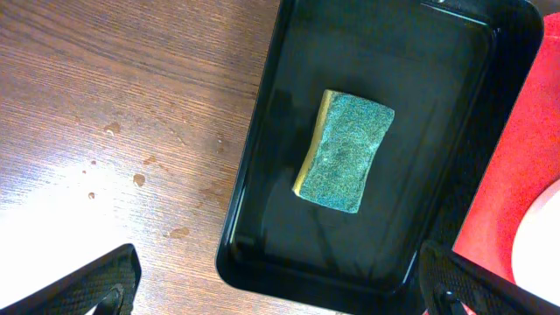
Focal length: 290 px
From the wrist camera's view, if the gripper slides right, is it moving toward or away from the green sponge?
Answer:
toward
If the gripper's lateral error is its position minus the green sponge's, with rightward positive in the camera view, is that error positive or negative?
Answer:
negative
